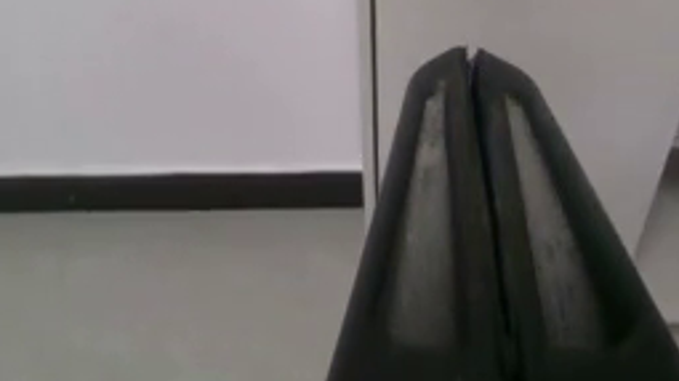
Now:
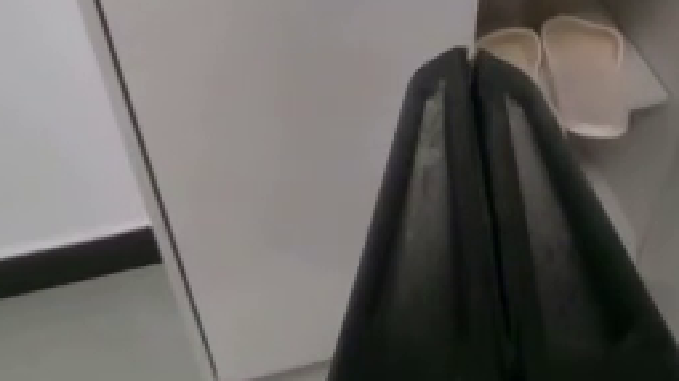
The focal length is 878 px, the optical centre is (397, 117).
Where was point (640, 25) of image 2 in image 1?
out of view
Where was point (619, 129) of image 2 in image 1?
out of view
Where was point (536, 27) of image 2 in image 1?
out of view
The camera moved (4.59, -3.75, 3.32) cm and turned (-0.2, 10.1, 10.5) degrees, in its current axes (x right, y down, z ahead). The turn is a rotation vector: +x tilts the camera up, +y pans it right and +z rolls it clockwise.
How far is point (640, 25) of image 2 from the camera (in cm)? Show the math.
Match in image 1: out of view, so can't triangulate
Depth ≈ 94.2 cm
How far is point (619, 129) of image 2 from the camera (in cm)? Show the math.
Match in image 1: out of view, so can't triangulate
Depth ≈ 87.3 cm
